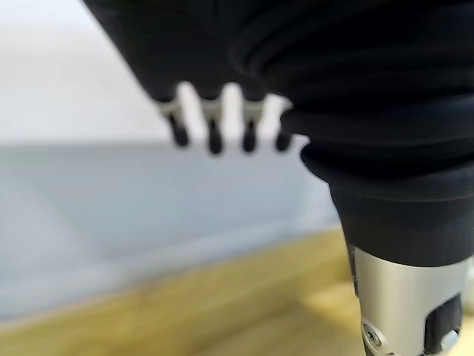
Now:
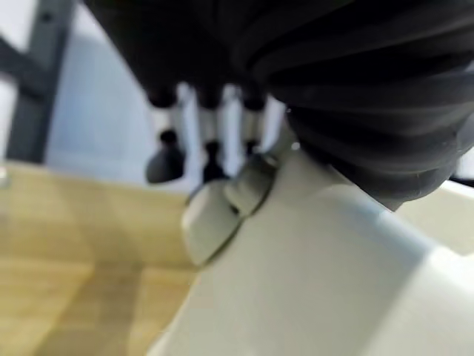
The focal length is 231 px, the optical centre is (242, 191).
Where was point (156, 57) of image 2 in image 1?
on the gripper
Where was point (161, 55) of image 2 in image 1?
on the gripper
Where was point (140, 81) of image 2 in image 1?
on the gripper
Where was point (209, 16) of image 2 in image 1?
on the gripper
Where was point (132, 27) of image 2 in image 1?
on the gripper
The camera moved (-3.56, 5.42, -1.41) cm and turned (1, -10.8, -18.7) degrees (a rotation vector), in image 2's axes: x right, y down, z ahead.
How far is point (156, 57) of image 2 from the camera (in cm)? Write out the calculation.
Match in image 1: it moves with the camera, so can't triangulate
Depth by eye ≈ 8.5 cm
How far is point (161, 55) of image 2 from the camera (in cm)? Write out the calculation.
Match in image 1: it moves with the camera, so can't triangulate
Depth by eye ≈ 8.4 cm
